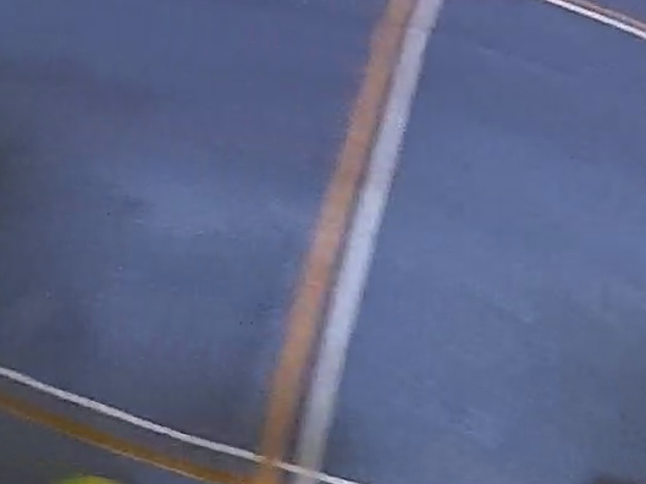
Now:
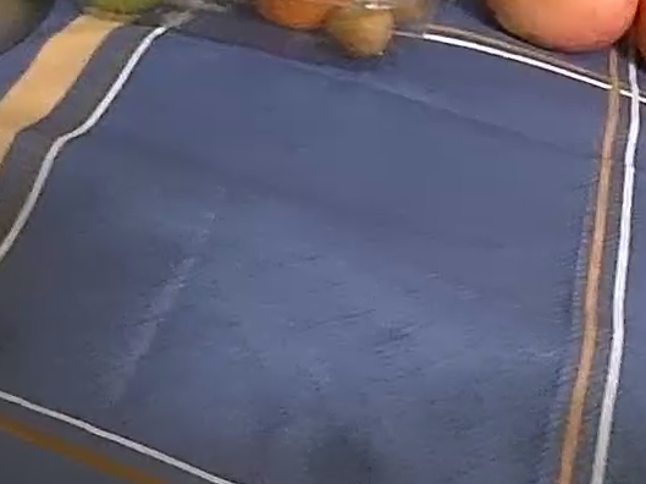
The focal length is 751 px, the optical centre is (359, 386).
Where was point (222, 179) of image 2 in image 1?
out of view
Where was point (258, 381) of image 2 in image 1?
[0, 258]
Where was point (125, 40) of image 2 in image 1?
out of view
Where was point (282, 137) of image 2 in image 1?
[60, 27]
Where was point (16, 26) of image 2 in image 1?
out of view
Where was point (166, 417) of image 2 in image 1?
out of view
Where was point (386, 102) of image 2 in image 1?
out of view
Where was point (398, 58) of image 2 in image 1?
out of view
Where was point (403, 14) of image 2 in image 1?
out of view
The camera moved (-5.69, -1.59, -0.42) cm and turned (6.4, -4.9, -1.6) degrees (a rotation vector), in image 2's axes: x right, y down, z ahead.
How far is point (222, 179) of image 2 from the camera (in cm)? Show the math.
In image 1: out of view, so can't triangulate
Estimated depth ≈ 24.9 cm
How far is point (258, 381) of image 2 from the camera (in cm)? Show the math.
In image 1: (0, 258)
Lens distortion: too large to triangulate
Estimated depth ≈ 21.3 cm
